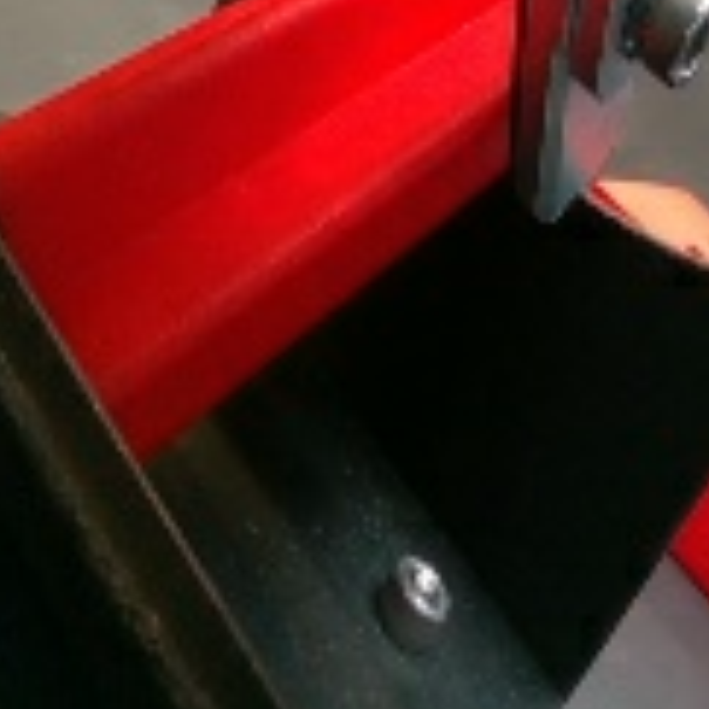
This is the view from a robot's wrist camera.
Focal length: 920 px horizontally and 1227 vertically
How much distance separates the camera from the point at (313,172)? Roughly 11.8 cm
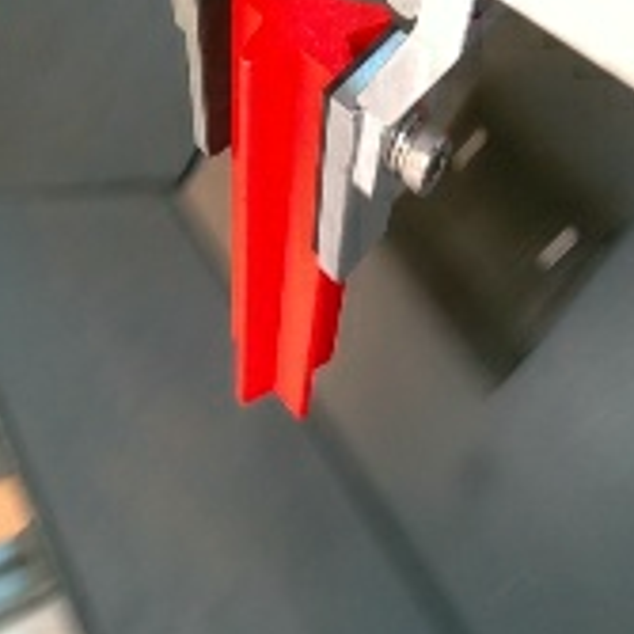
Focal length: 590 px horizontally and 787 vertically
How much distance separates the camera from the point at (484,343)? Roughly 39.3 cm
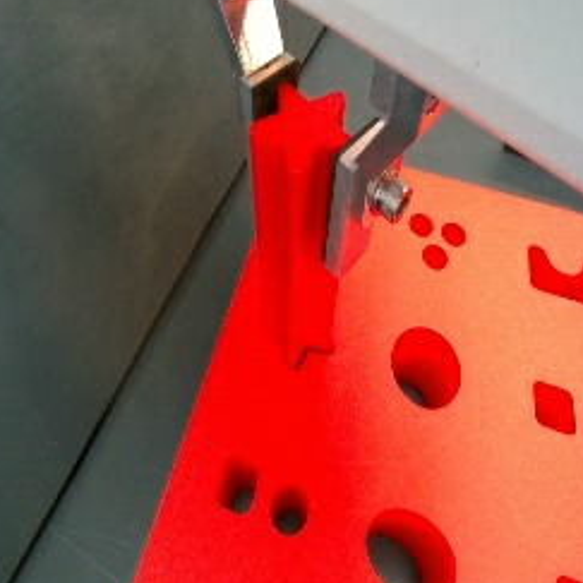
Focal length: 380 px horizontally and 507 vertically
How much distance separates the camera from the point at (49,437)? Roughly 20.9 cm
